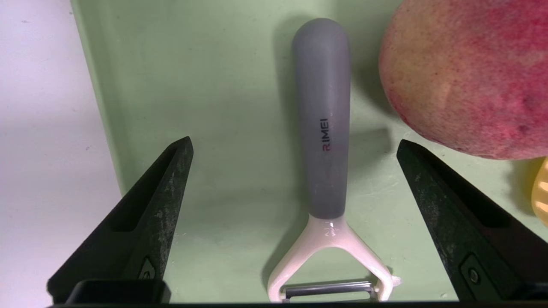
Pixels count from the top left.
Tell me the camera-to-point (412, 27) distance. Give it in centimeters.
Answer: 8.5 cm
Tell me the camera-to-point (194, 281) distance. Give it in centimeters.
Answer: 15.4 cm
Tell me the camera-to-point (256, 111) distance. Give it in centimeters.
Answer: 13.3 cm
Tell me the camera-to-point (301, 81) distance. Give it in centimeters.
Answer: 11.2 cm
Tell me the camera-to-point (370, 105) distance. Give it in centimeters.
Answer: 13.2 cm
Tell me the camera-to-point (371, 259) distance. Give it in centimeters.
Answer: 14.3 cm
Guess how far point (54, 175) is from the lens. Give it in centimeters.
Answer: 14.0 cm
